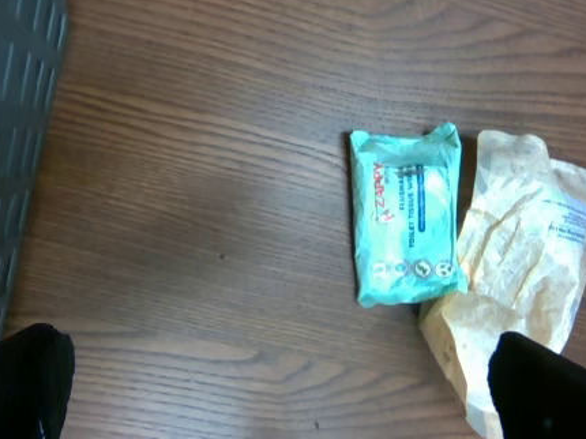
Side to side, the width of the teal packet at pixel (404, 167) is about 7.0cm.
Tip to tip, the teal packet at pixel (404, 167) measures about 11.9cm.
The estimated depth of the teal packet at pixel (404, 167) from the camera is 30.9cm.
